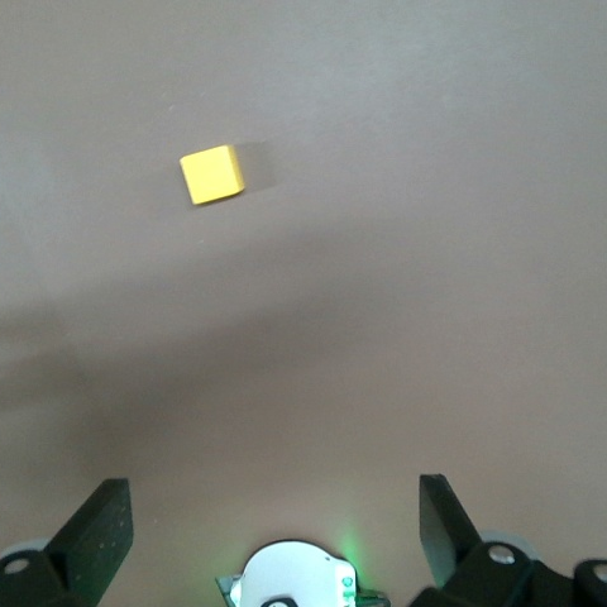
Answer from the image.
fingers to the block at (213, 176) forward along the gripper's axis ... 37 cm
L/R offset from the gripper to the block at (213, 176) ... 9 cm left
